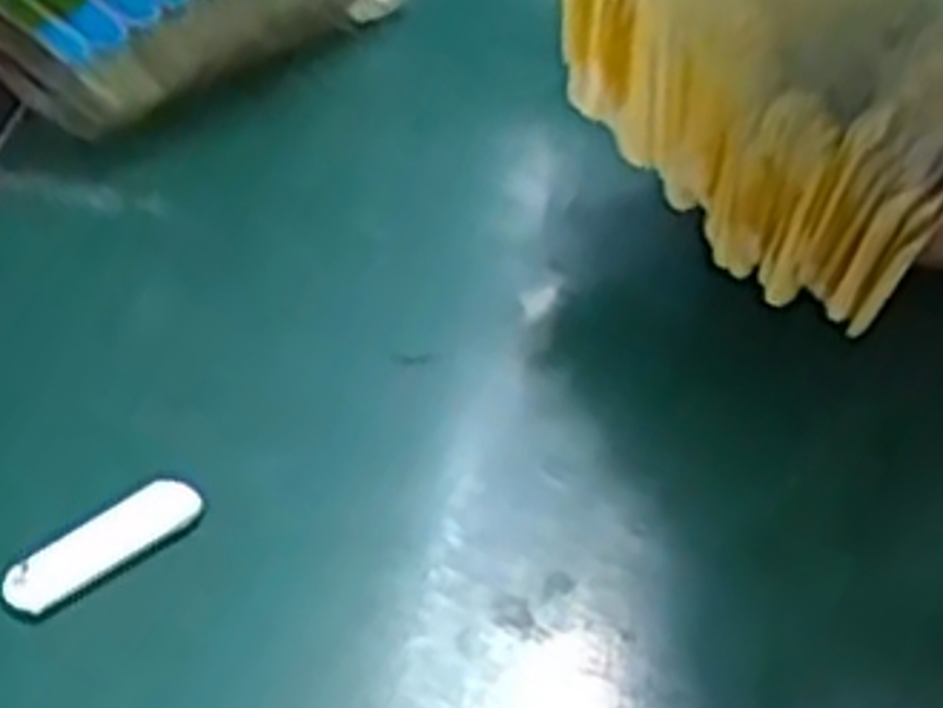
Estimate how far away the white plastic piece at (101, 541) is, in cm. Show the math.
Edge pixels: (3, 605), (196, 490)
Actual size ≈ 6.2 cm
Apparent size = sqrt((196 - 3)^2 + (605 - 490)^2) = 225 px
Focal length ≈ 1740 px
Depth = focal length * actual size / apparent size = 1740 * 6.2 / 225 = 47.9 cm
